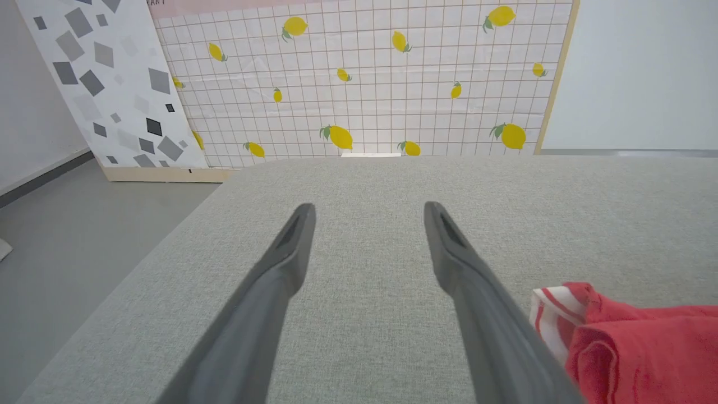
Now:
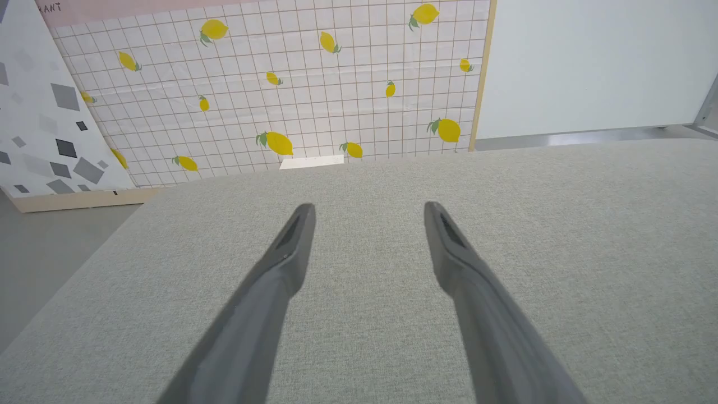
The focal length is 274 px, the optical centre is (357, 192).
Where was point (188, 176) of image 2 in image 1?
[255, 161]
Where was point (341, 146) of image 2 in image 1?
[399, 144]
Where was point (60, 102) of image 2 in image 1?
[154, 86]
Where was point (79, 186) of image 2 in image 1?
[160, 162]
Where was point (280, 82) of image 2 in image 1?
[349, 78]
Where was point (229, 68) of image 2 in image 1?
[303, 63]
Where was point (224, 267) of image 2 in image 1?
[315, 233]
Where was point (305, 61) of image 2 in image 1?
[376, 59]
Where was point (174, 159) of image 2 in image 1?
[245, 145]
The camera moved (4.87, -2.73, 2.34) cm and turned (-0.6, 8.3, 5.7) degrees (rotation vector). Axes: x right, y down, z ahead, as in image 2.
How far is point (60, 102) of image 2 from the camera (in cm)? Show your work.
Same point in image 1: (154, 86)
Lens distortion: too large to triangulate
Depth by eye ≈ 84.3 cm
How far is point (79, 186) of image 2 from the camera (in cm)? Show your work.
Same point in image 1: (160, 162)
Lens distortion: too large to triangulate
Depth by eye ≈ 103.4 cm
